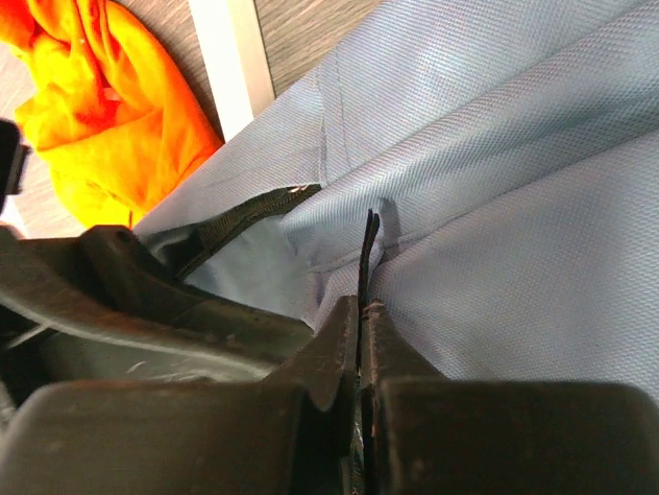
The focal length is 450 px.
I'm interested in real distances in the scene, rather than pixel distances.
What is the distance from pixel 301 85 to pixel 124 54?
0.181m

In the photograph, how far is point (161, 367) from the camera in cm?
14.1

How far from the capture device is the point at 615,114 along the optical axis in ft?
0.361

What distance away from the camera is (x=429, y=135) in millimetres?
143

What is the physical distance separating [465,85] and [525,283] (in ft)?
0.207

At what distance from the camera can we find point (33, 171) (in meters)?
0.532

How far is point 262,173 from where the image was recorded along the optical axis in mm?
198

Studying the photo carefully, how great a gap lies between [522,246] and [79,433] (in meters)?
0.125

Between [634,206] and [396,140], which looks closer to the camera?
[634,206]

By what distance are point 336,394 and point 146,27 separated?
309 mm

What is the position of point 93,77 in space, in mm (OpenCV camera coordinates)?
(-160, -116, 322)

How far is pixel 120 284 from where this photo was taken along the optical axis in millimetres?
167

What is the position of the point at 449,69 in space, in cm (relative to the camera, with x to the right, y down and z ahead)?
(3.7, -5.5, 13.6)

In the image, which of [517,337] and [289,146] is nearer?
[517,337]

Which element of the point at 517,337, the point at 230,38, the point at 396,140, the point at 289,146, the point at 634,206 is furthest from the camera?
the point at 230,38

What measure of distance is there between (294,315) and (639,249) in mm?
145

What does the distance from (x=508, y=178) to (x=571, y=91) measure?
3.1cm

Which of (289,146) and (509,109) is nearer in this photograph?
(509,109)

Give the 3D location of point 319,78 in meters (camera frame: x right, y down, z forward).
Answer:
(-0.003, -0.067, 0.182)

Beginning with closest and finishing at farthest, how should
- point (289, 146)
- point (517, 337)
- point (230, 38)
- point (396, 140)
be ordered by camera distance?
point (517, 337)
point (396, 140)
point (289, 146)
point (230, 38)

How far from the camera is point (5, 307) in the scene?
5.47 inches

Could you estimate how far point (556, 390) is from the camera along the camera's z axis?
3.2 centimetres

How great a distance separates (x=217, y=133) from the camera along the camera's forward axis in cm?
27.6
